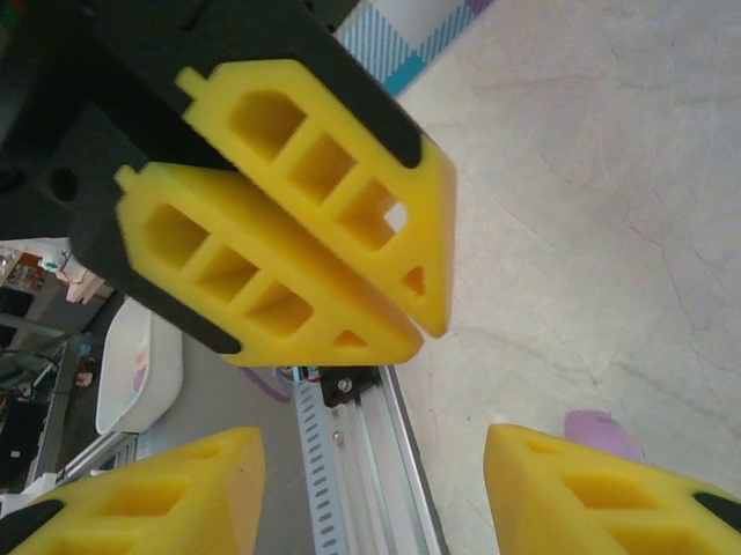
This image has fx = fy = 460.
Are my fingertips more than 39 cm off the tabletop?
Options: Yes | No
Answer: No
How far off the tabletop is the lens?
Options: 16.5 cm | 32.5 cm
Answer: 32.5 cm
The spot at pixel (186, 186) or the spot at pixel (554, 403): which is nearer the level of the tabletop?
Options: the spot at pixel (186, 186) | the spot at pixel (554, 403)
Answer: the spot at pixel (554, 403)
